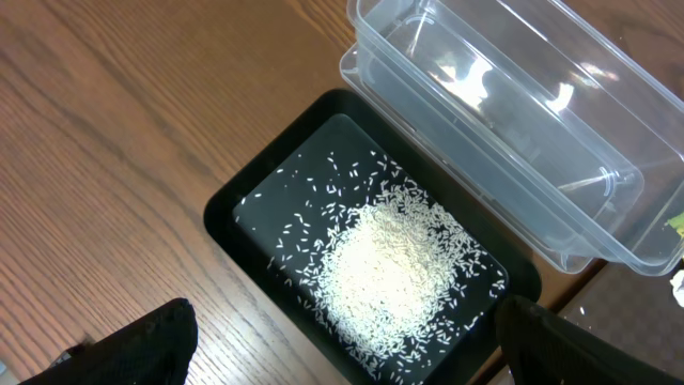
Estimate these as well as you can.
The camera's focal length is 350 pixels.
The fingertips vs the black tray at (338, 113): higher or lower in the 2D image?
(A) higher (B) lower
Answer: (B) lower
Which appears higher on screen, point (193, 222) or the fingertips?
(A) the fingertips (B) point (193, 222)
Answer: (B) point (193, 222)
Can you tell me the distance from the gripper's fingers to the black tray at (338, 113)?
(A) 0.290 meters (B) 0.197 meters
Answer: (A) 0.290 meters
